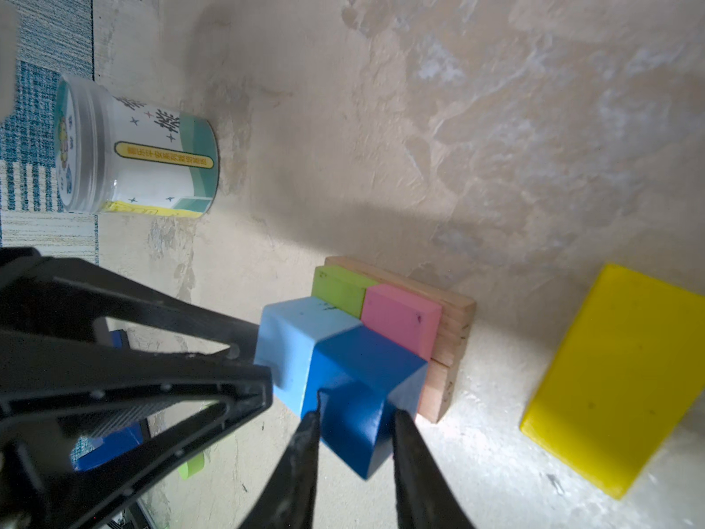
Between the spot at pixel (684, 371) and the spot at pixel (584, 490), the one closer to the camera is the spot at pixel (684, 371).
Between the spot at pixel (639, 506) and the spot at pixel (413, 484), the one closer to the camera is the spot at pixel (413, 484).
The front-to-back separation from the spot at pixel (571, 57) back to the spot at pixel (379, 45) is 4.6 cm.
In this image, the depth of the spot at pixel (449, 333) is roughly 11.7 cm.
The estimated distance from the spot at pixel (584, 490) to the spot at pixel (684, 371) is 5.7 cm.
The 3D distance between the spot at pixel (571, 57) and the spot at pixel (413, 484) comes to 13.2 cm.
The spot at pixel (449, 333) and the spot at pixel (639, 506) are 7.7 cm apart.
